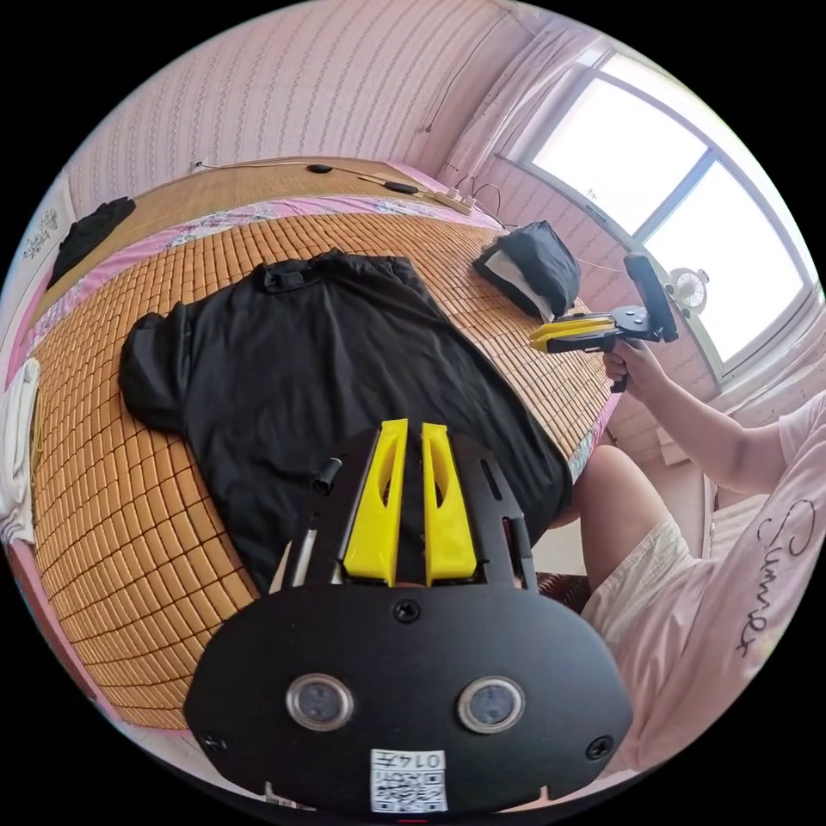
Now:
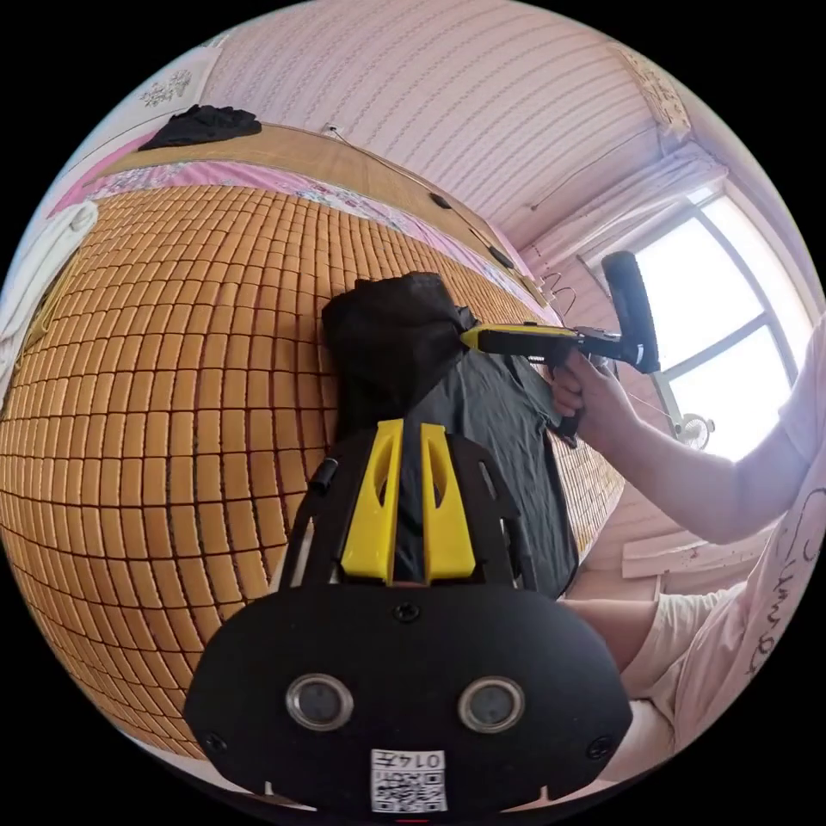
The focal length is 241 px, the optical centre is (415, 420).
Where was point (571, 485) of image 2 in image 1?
[532, 379]
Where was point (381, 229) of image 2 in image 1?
[243, 229]
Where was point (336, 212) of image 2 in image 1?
[200, 241]
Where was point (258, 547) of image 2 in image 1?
[169, 518]
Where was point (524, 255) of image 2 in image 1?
[441, 177]
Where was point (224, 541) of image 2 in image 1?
[151, 521]
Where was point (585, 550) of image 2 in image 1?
[582, 448]
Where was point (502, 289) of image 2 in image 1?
[402, 215]
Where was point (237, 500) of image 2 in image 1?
[153, 490]
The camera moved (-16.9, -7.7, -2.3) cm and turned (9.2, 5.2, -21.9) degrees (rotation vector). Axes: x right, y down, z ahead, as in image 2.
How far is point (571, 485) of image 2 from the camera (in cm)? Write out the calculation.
In image 1: (532, 379)
Lens distortion: too large to triangulate
Estimated depth ≈ 47.9 cm
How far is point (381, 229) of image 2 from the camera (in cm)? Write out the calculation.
In image 1: (243, 229)
Lens distortion: too large to triangulate
Estimated depth ≈ 42.4 cm
